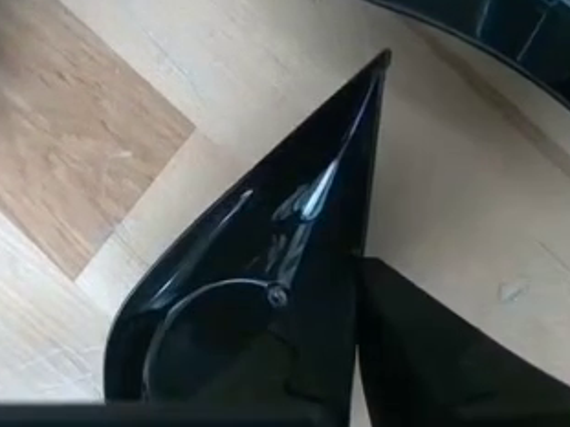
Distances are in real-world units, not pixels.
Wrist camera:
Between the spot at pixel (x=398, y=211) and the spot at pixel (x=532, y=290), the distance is 29 millimetres.
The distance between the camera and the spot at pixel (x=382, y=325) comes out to 83 millimetres.
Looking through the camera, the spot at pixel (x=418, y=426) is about 70 millimetres away.
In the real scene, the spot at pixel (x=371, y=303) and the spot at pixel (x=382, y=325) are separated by 6 millimetres, point to point.
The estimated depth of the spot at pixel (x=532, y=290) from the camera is 113 millimetres.
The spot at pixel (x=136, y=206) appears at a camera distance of 131 millimetres.
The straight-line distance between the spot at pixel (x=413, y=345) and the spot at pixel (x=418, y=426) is 9 millimetres.
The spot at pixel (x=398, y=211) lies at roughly 116 millimetres from the camera.
